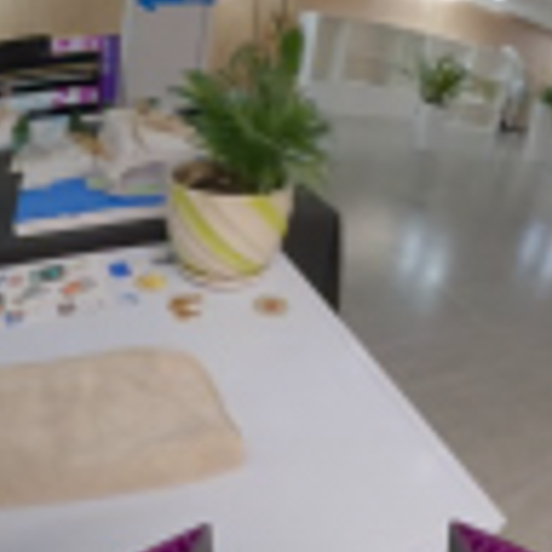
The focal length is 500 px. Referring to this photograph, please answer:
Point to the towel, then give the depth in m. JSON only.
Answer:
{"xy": [48, 422], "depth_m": 0.434}

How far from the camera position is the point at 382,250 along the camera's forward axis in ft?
9.30

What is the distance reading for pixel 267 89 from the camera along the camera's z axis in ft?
2.06

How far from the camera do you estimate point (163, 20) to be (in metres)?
3.22

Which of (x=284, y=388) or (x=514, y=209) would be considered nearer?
(x=284, y=388)

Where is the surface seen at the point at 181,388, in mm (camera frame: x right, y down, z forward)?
(-97, 110, 493)

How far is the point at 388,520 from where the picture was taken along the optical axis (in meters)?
0.40

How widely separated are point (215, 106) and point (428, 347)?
1.68 meters

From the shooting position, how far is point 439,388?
5.968 feet

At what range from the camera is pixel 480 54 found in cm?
641.6

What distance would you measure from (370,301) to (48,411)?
200.4 cm

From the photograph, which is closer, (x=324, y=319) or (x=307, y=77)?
(x=324, y=319)

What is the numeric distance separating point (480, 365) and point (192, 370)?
1749 mm

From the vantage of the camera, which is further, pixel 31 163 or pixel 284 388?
pixel 31 163

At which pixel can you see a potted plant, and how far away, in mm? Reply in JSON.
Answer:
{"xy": [244, 152], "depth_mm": 618}

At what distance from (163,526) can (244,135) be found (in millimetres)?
441

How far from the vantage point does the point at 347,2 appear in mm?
5607

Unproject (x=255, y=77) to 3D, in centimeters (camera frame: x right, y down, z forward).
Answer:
(-3.2, -26.8, 64.1)

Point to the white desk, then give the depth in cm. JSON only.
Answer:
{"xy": [324, 422], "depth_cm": 49.9}

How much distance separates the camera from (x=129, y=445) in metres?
0.42
